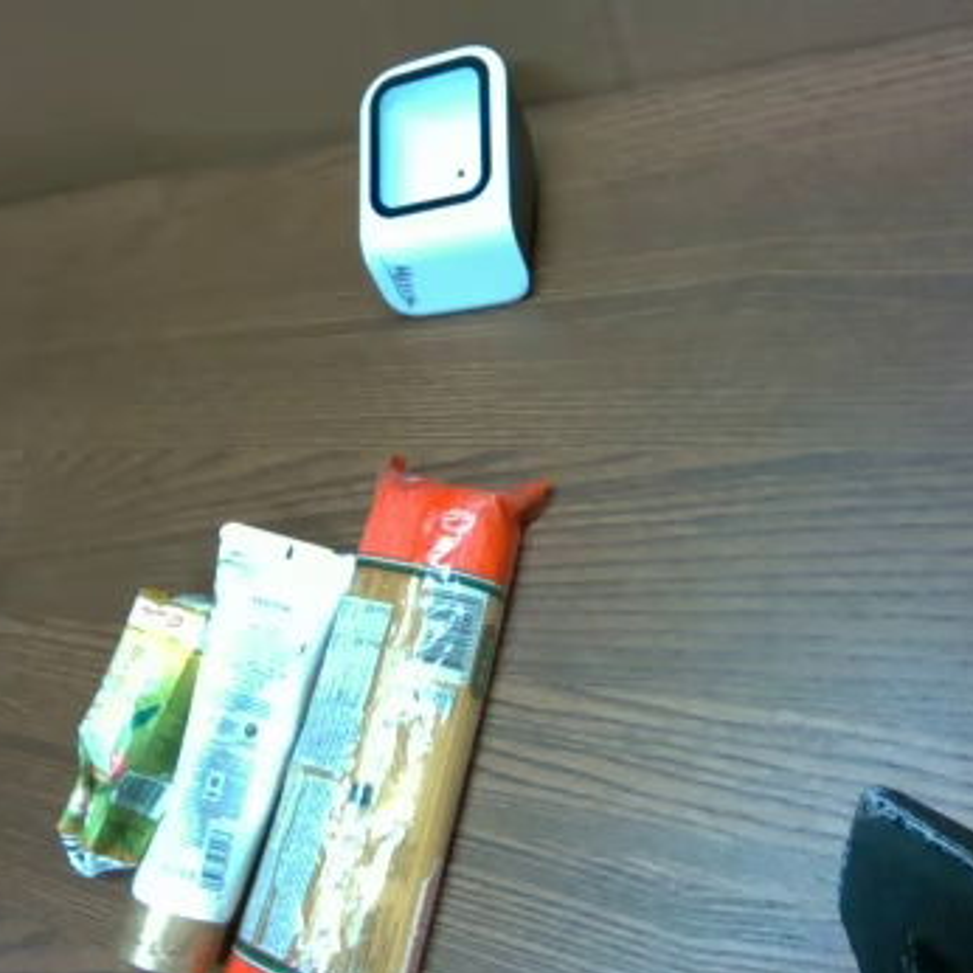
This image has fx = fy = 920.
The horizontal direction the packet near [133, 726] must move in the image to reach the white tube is right.
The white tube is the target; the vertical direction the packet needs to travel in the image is up.
